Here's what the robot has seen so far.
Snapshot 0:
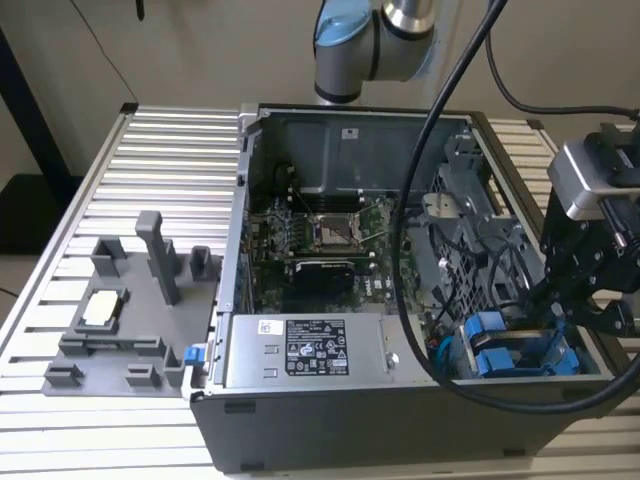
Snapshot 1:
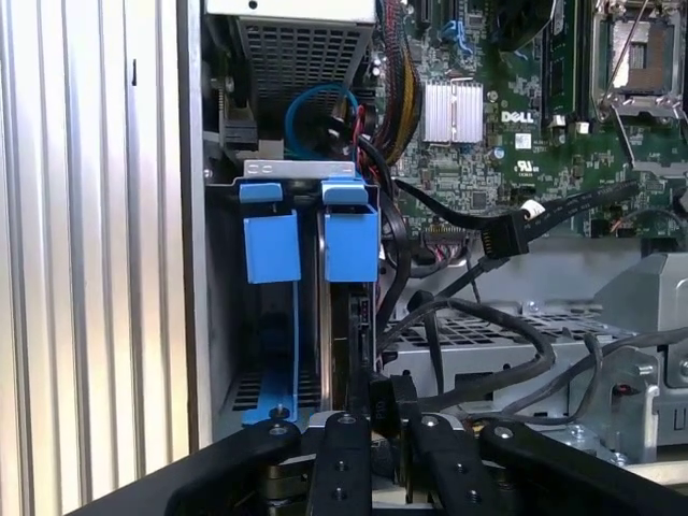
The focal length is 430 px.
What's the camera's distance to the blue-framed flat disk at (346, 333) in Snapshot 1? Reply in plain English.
The depth is 176mm.

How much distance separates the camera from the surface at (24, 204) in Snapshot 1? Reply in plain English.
It's 296mm away.

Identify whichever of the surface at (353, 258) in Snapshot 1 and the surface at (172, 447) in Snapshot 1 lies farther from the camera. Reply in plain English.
The surface at (172, 447) in Snapshot 1.

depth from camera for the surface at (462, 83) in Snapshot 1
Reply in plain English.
It's roughly 312mm from the lens.

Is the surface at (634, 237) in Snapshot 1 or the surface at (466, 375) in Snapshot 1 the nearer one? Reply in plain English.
The surface at (466, 375) in Snapshot 1 is the nearer one.

